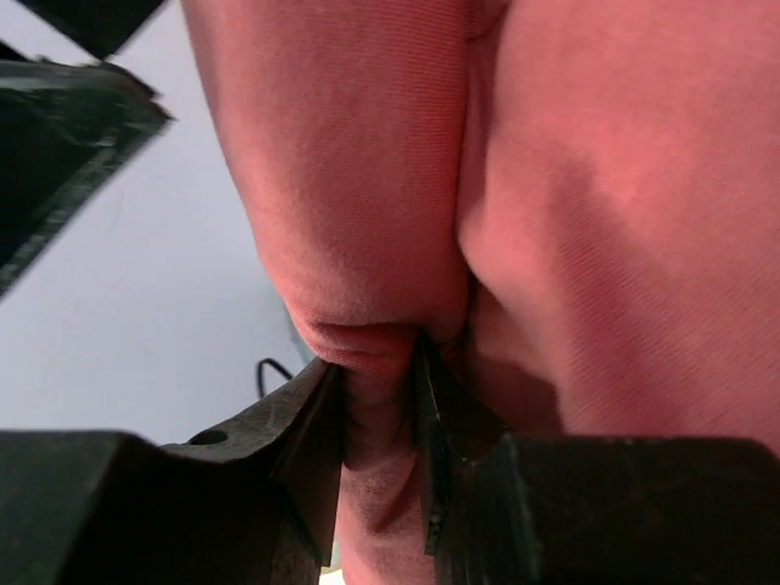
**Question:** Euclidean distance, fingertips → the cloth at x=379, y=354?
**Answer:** Approximately 3.5 centimeters.

